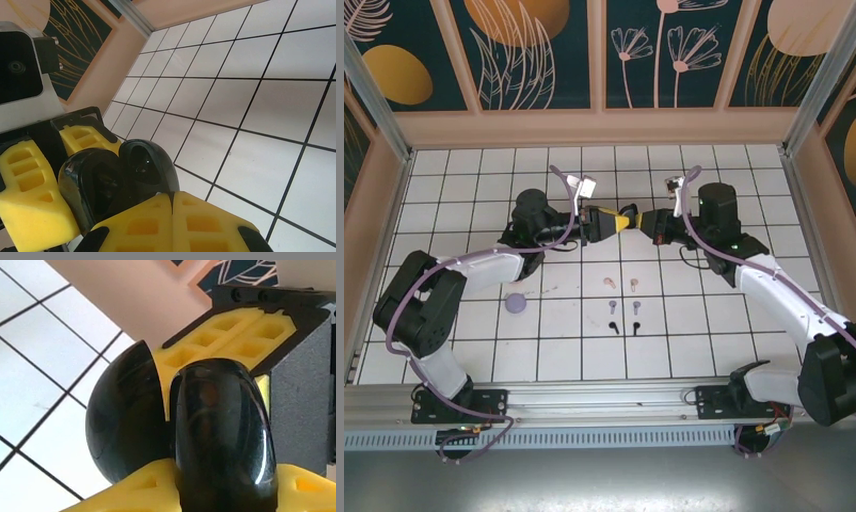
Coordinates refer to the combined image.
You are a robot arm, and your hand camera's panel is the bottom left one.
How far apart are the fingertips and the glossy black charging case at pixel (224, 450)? Around 0.022 m
